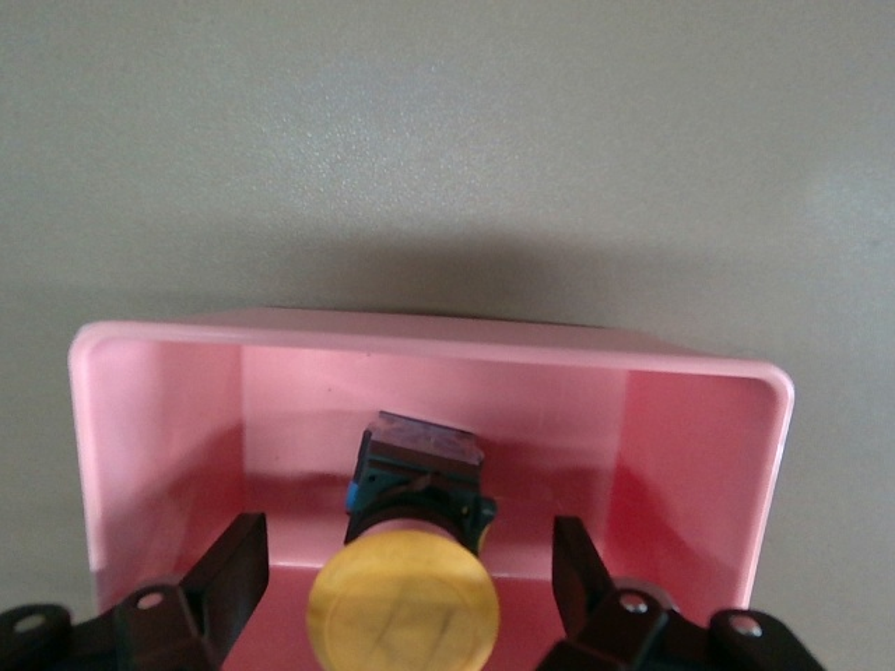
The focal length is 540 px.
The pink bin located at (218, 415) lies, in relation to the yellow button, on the left side of it in the image.
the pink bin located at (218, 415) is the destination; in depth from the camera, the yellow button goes farther
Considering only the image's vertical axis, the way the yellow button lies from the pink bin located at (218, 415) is down.
